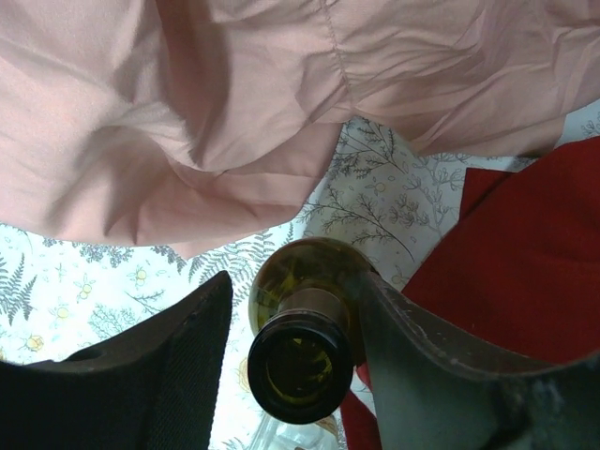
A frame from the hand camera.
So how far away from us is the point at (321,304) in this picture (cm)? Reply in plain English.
The point at (321,304) has a depth from the camera of 12.7 centimeters.
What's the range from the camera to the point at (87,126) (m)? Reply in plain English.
Relative to the camera, the point at (87,126) sits at a depth of 0.144 meters.
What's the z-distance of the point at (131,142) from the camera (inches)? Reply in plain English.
The z-distance from the camera to the point at (131,142) is 8.3 inches.
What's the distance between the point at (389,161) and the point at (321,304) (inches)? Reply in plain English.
The distance separating the point at (389,161) and the point at (321,304) is roughly 11.5 inches.
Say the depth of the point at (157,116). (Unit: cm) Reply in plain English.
The distance from the camera to the point at (157,116) is 16.0 centimeters.
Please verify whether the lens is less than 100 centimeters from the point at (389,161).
Yes
